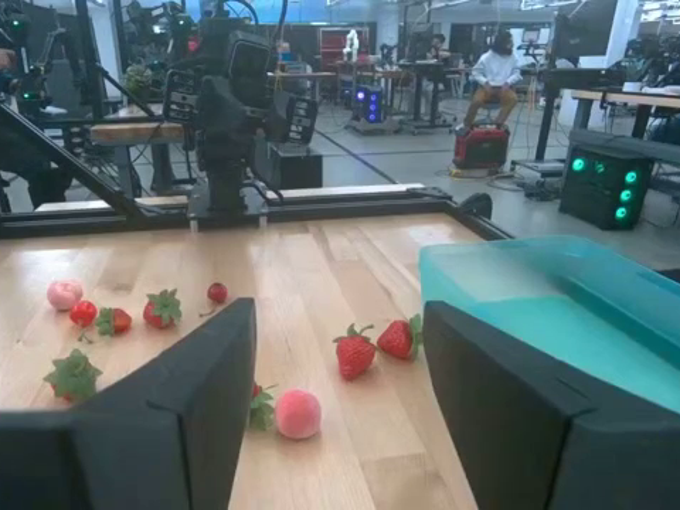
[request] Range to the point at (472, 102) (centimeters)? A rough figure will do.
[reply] 399 centimeters
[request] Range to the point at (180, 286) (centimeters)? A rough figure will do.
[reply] 52 centimeters
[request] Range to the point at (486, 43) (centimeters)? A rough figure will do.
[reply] 458 centimeters
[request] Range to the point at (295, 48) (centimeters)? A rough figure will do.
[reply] 457 centimeters
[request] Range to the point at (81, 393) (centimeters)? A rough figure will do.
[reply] 33 centimeters
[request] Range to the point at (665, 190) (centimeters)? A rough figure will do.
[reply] 323 centimeters
